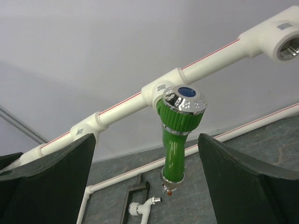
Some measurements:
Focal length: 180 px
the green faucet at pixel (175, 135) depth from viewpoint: 160mm
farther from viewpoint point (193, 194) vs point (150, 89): point (193, 194)
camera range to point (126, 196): 641mm
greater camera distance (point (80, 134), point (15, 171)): point (80, 134)
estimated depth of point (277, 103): 554mm
